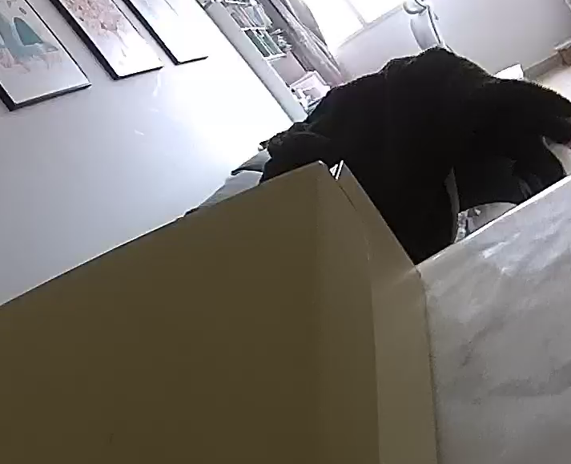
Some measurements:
(1) Report the depth value at pixel (430, 215). In feet, please. Roughly is fine.
Solution: The camera is 3 ft from pixel (430, 215).
(2) what depth is pixel (91, 183) at
In feet, please. Roughly is fine.
Solution: 6 ft, roughly.
(3) Estimate the depth separation of pixel (524, 164) relative to pixel (453, 447). In feet, please. Roughly is fine.
Solution: My estimate is 2 ft.
(4) Estimate the camera's range to pixel (123, 4). In feet, please. Roughly is fine.
Solution: It's roughly 9 ft from the lens.
(5) How far away does pixel (532, 51) sit from the point where this was shot (feet)? Roughly is fine.
Solution: 14 ft.
(6) Please report the distance between the lens and pixel (424, 15). In feet, please. Roughly is fine.
Solution: I'd say 14 ft.
